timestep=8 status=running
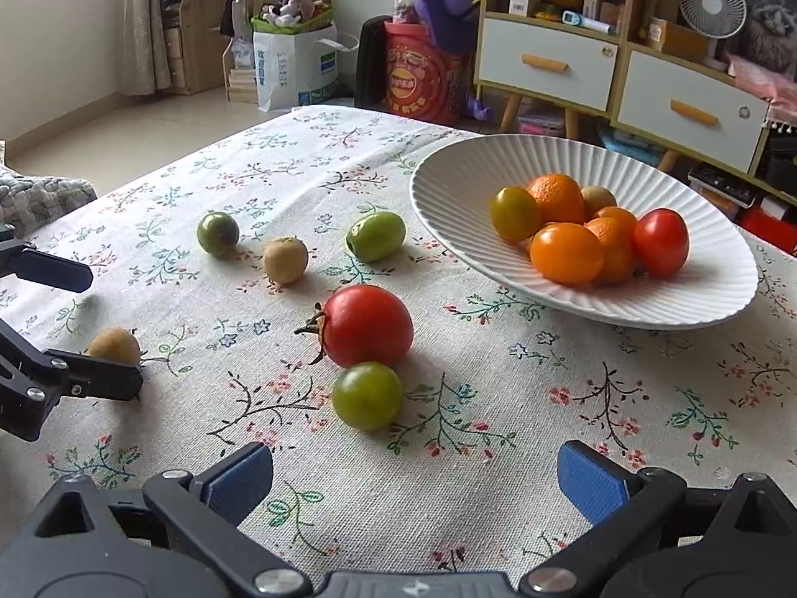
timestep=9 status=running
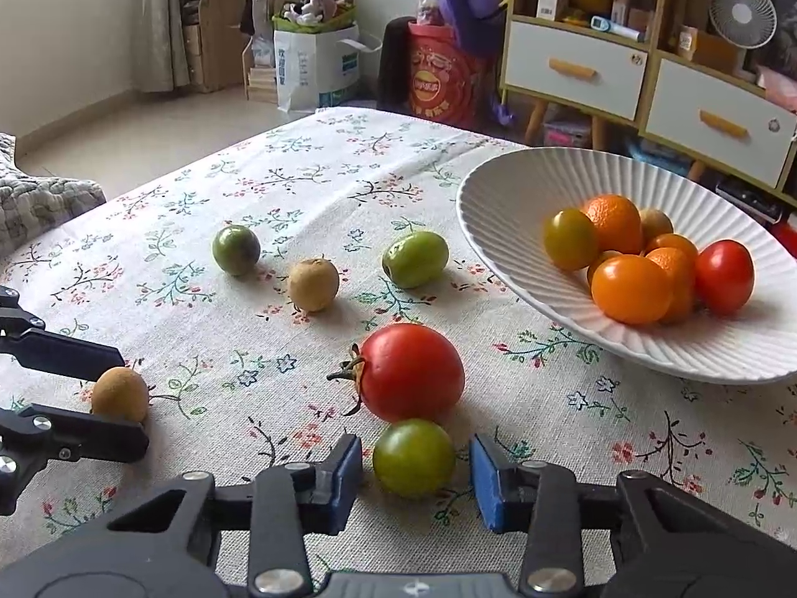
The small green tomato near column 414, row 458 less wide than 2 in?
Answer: Yes
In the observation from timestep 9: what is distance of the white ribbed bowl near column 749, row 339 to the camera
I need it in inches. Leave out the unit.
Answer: 7.1
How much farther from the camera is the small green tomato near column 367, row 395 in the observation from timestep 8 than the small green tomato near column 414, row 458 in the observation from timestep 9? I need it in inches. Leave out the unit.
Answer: 1.1
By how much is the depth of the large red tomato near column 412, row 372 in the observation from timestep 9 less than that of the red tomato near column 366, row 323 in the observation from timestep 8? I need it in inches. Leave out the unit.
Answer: 1.0
